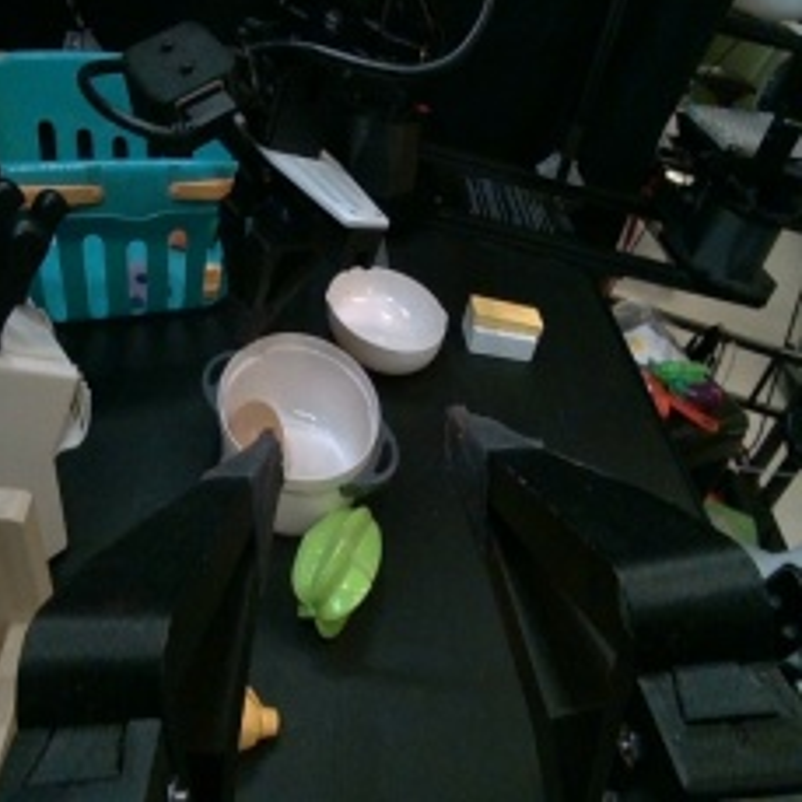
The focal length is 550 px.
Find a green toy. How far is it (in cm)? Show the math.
Pixel: (337, 565)
Endpoints: (300, 557), (369, 580)
Apparent size = sqrt((369 - 300)^2 + (580 - 557)^2) = 73 px
Physical size: about 4.9 cm
Distance = focal length * physical size / apparent size = 550 * 4.9 / 73 = 36.9 cm
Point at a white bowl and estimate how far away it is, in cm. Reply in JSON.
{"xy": [386, 320], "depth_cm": 61.5}
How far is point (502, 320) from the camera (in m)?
0.625
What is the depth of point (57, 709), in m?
0.068
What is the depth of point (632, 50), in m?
1.038
